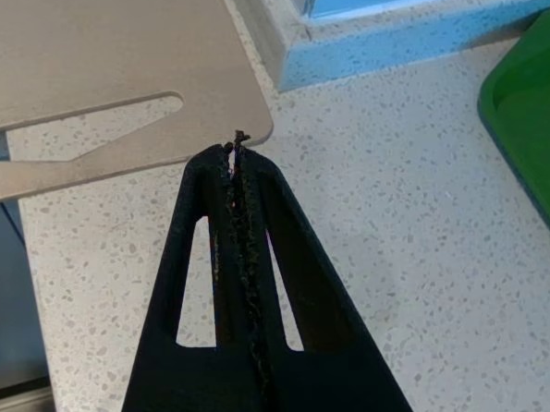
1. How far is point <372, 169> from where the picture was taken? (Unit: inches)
Point <372, 169> sits about 15.3 in away.
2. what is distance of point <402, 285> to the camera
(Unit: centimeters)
Around 35.6 cm.
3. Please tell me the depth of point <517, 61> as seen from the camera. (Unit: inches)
The camera is 16.0 in from point <517, 61>.
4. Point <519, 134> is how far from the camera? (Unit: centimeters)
I'd estimate 41.1 cm.
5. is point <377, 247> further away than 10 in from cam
yep
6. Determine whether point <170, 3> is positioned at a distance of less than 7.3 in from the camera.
nope
